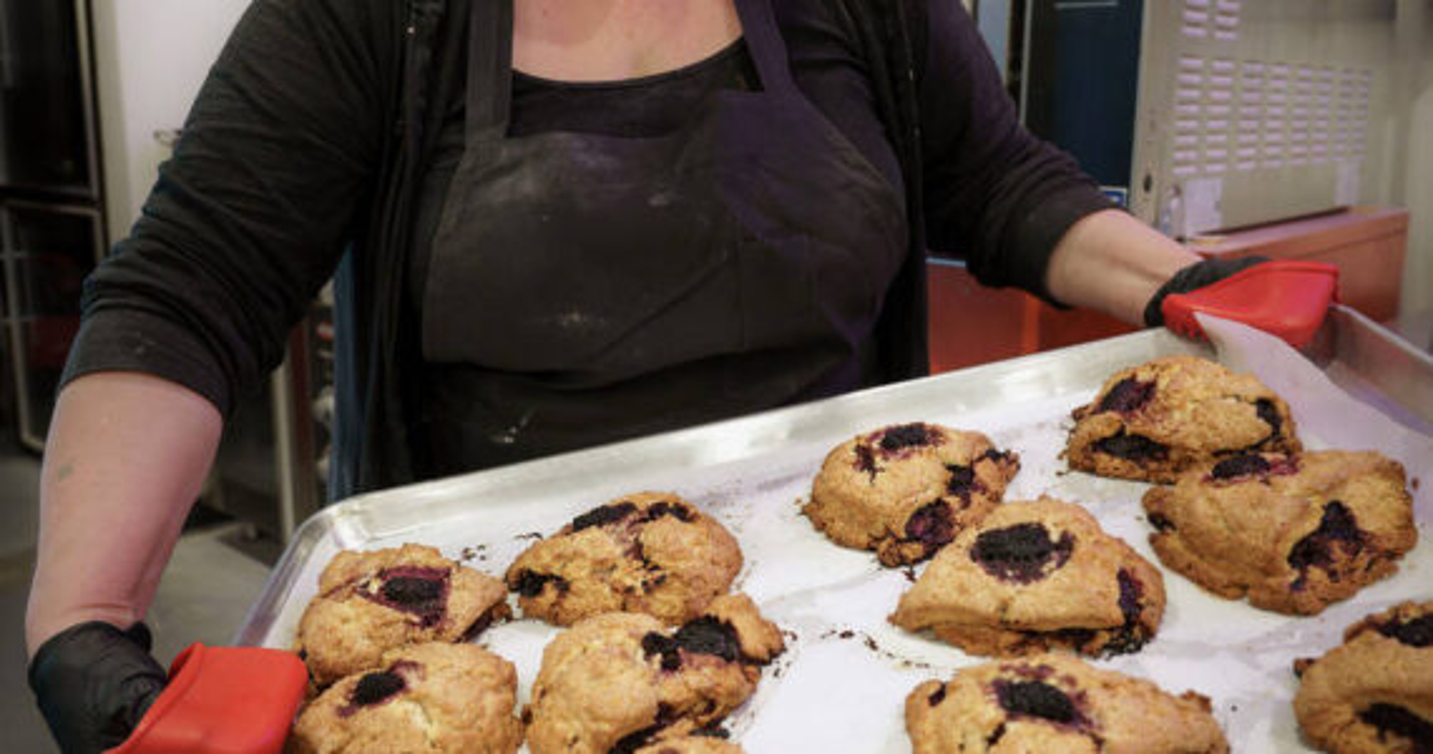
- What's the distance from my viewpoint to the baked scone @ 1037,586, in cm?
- 74.0 cm.
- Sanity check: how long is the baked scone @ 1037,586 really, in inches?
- 4.7 in.
